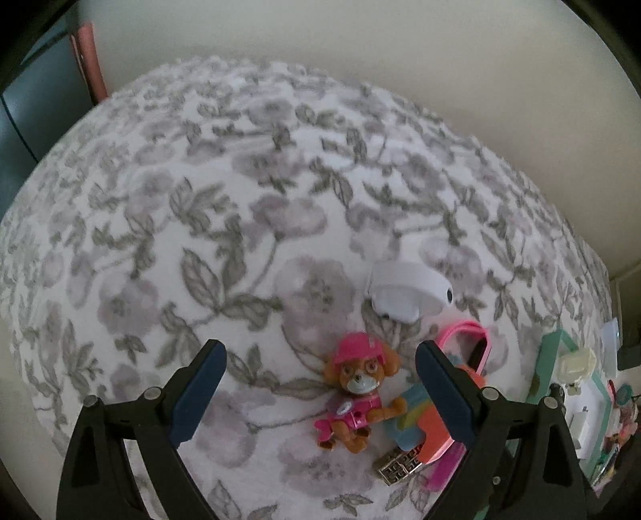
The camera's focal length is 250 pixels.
Depth of pixel column 371, row 218 from the viewer?
22.0 cm
how far away is pixel column 294, row 259 from the camera in this shot
19.6 cm
What's the camera depth reading for pixel column 530, row 289?
21.3 cm
Need depth of pixel column 355, row 461 from the camera.
14.1 cm
Work out how far pixel column 364, row 268 is from the camera's viewpoint.
20.0 cm
Work out how far pixel column 396, row 307 is from the camera's viewpoint.
17.8 cm
Tell me the distance from the viewpoint to pixel column 336, row 485.
13.2 cm
Find the distance between pixel column 371, row 218 and pixel column 355, row 461.
20.6 cm
